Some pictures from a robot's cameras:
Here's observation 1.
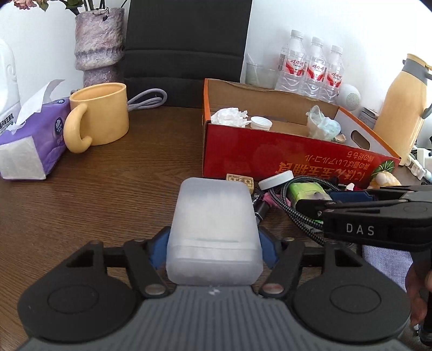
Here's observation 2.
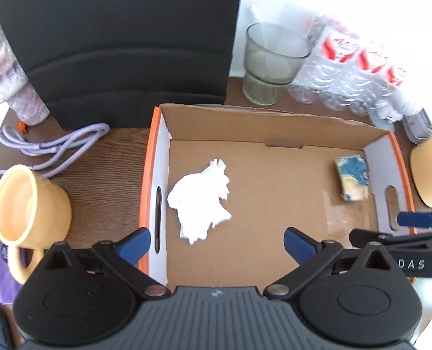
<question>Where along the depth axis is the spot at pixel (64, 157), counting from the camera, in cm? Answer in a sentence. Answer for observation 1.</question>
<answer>It's 24.0 cm away.</answer>
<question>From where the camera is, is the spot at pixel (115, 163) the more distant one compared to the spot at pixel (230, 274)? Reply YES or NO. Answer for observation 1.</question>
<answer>YES</answer>
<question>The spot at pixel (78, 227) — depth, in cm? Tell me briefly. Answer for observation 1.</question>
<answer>16.3 cm or so.</answer>
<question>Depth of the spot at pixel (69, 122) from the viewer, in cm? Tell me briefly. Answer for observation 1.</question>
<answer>Around 19.8 cm.</answer>
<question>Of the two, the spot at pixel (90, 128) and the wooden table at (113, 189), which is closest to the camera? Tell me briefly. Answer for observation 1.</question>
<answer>the wooden table at (113, 189)</answer>
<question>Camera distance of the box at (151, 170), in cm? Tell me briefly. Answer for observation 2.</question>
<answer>Approximately 18.5 cm.</answer>
